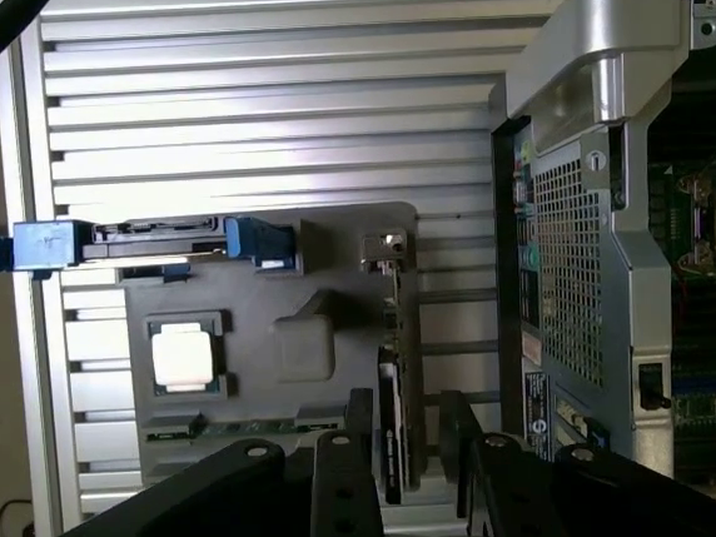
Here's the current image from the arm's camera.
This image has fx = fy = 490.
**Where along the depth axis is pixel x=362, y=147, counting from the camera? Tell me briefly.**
I'd estimate 36.9 cm.

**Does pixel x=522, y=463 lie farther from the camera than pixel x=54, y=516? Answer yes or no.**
No

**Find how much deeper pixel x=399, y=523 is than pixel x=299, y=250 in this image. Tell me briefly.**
Estimated 5.4 cm.

